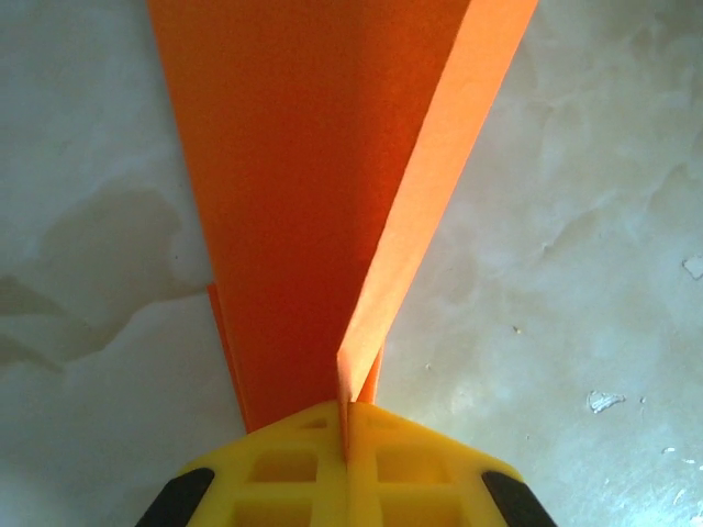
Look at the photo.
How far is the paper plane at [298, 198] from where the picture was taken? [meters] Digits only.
0.092
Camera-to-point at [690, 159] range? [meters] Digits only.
0.128
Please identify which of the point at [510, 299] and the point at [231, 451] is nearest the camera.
point at [231, 451]
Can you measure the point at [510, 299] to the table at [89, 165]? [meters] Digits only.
0.100
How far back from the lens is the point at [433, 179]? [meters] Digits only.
0.102
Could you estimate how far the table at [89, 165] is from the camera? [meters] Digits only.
0.084
